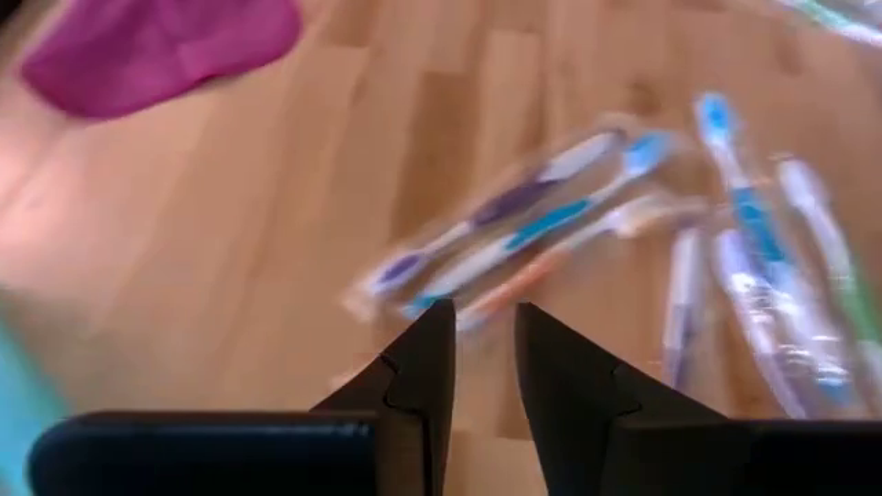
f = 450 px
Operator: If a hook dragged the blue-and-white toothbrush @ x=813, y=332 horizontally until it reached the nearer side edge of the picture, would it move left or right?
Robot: Right.
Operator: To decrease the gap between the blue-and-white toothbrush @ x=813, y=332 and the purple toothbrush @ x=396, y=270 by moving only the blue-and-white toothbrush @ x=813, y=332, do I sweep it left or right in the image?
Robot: Left.
